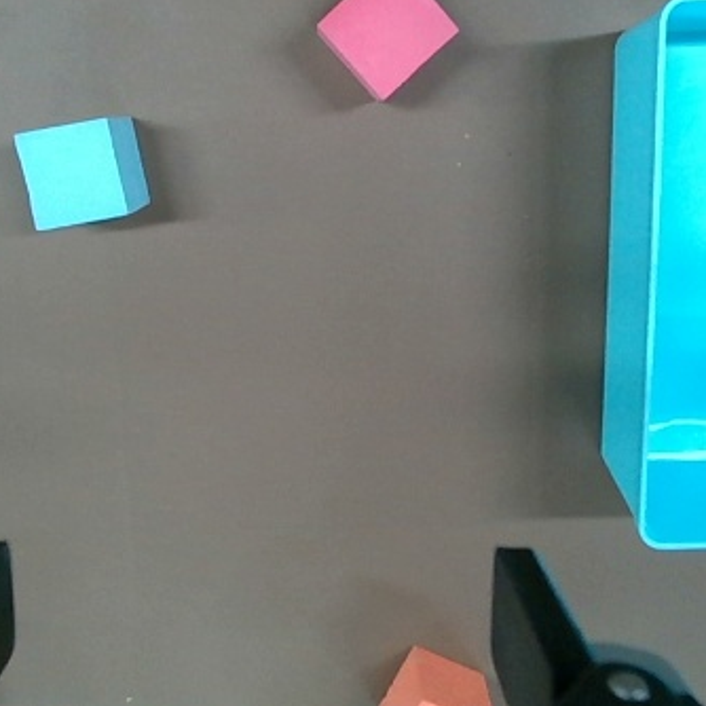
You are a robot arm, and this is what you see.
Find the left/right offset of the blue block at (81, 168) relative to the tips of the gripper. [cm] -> left: 12.2 centimeters
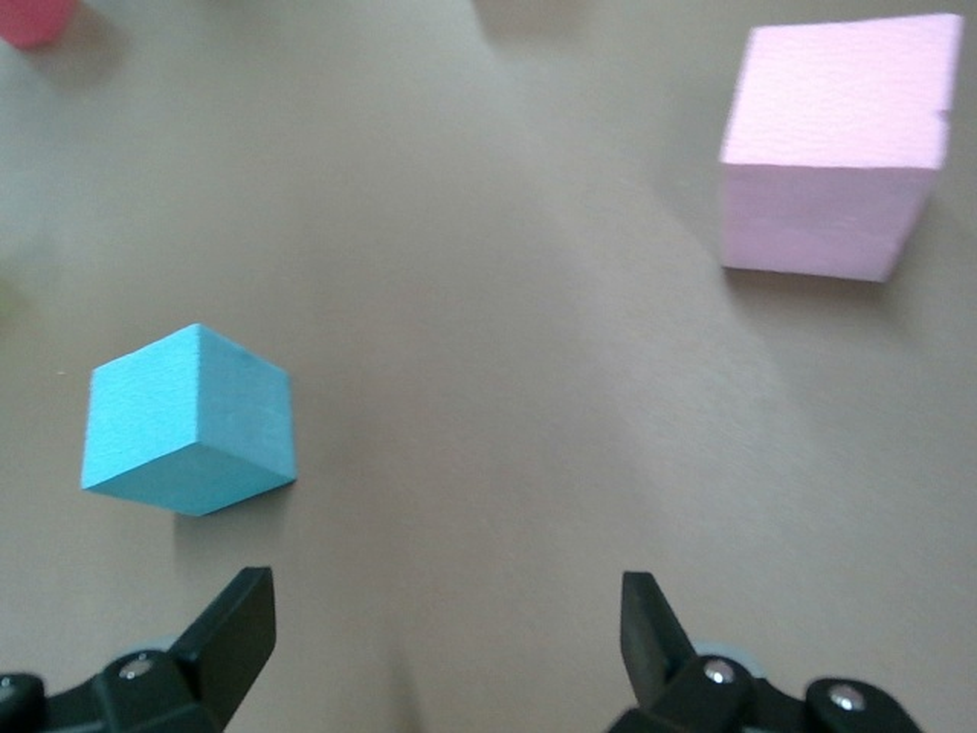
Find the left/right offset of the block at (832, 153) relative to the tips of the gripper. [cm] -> right: 11.9 centimeters
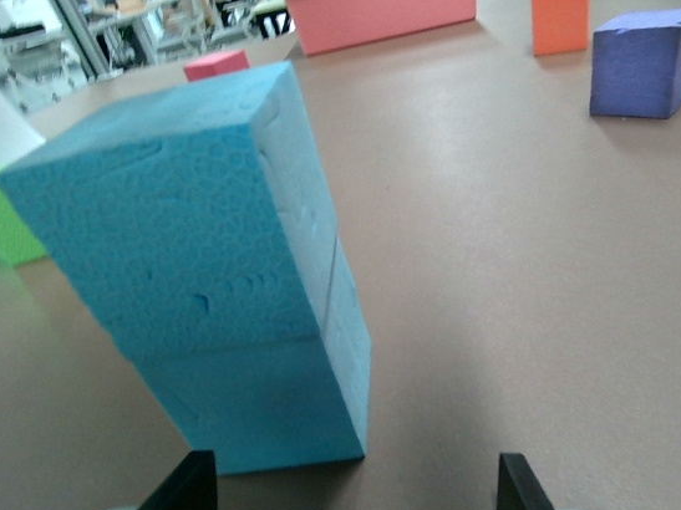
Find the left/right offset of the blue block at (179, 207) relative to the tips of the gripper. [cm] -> left: 4.0 centimeters
